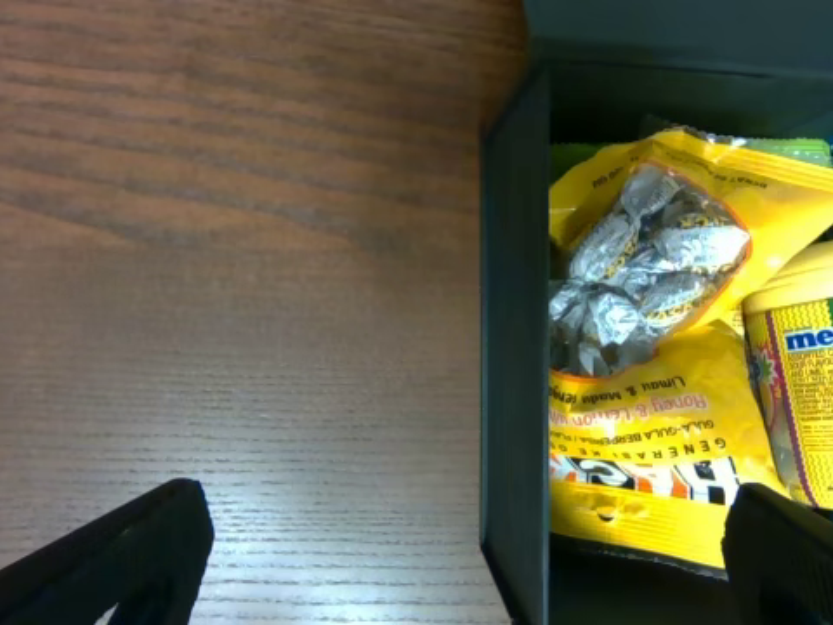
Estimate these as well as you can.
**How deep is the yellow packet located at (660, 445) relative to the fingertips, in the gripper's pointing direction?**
2.8 inches more.

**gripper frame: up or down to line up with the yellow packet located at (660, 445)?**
Shift down.

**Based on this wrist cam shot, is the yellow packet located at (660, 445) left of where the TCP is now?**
nope

